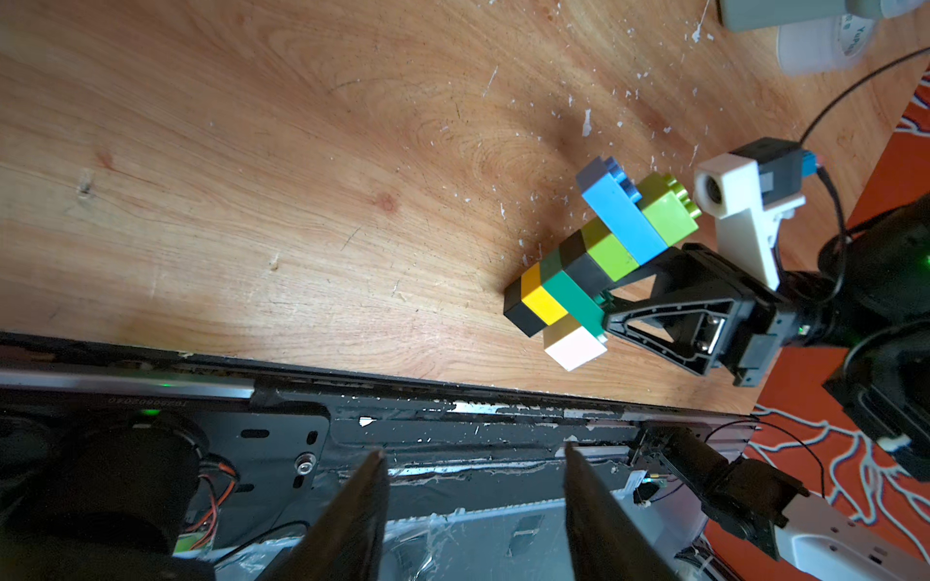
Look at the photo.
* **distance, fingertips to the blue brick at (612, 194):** 0.16 metres
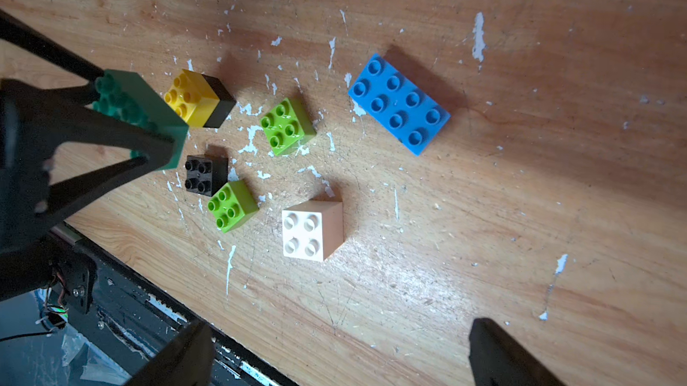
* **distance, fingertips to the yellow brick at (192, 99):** 0.21 metres
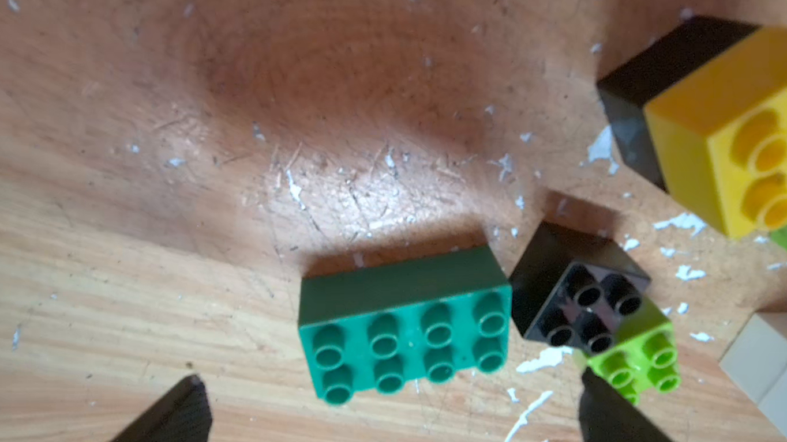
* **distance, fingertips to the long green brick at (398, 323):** 0.02 metres
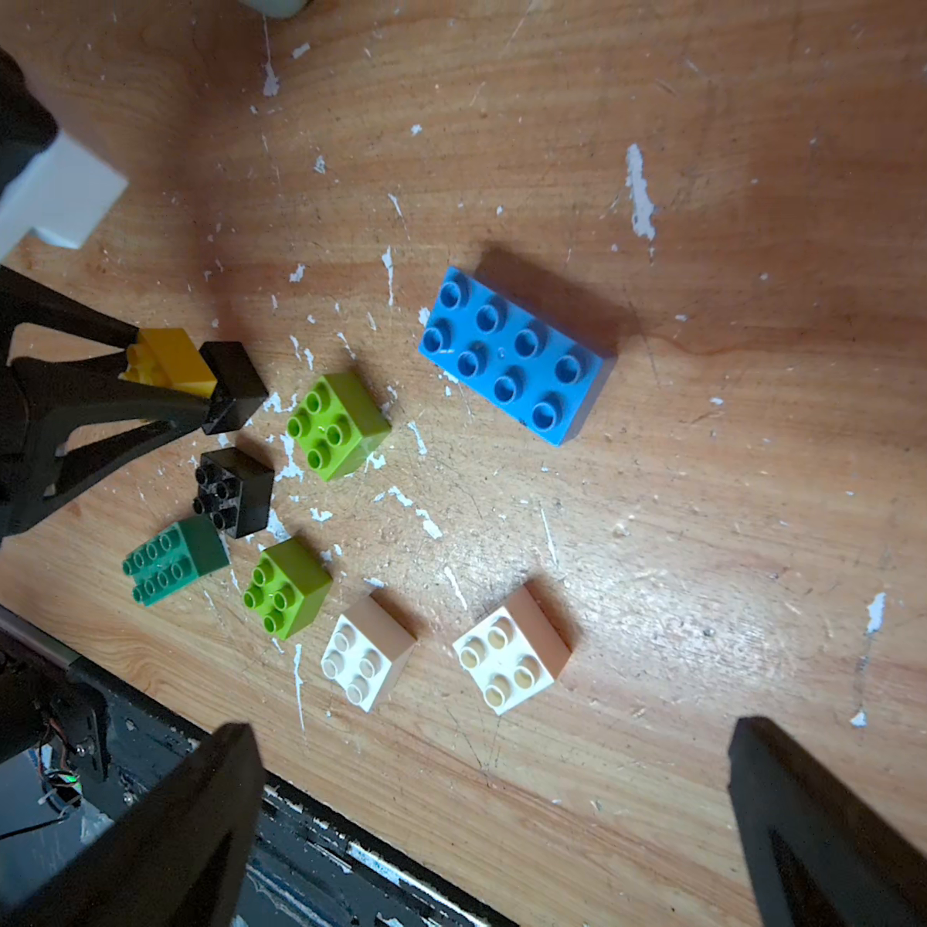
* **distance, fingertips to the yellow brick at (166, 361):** 0.22 metres
